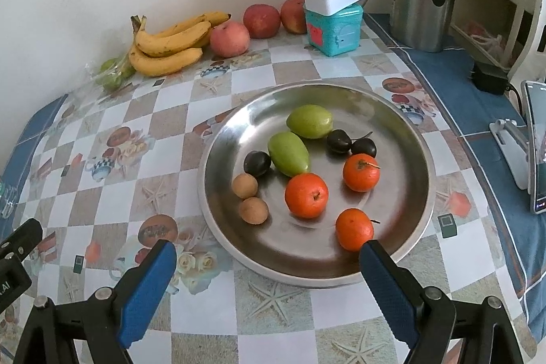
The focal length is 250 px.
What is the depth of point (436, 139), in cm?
24.8
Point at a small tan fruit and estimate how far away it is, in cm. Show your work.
Pixel: (243, 186)
Endpoints: (236, 195), (254, 177)
Apparent size = sqrt((254 - 236)**2 + (195 - 177)**2) = 25 px
True size ~ 2.5 cm
Distance from the camera = focal length * true size / apparent size = 250 * 2.5 / 25 = 25.0 cm
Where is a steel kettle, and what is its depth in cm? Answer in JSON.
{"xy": [432, 9], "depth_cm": 28.8}
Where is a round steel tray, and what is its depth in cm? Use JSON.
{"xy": [288, 249], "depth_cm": 21.5}
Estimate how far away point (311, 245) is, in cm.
21.4
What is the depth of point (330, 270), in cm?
18.4
